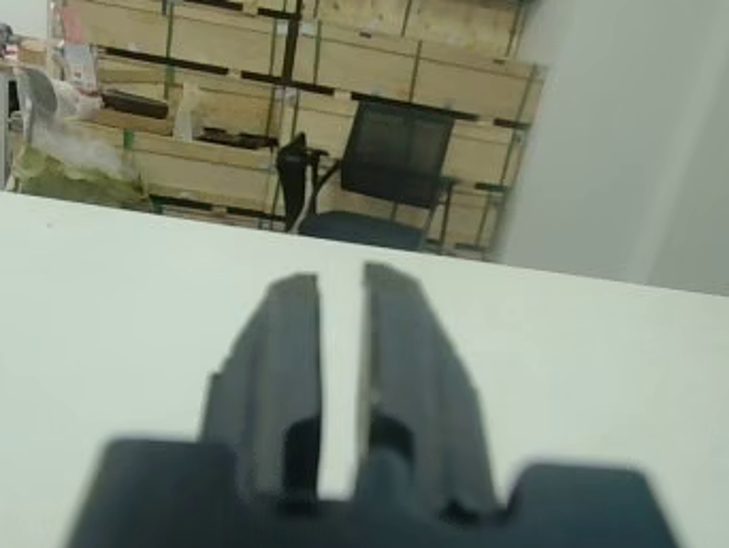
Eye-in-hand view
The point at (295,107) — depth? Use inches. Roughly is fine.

Approx. 108in.

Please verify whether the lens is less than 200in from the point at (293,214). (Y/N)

Y.

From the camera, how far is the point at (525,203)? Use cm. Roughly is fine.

Approx. 263cm.

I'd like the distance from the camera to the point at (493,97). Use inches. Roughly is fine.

Approx. 109in.

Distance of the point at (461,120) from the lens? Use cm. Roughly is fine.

Approx. 276cm.

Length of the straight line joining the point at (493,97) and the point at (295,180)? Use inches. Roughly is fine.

Approx. 38in.

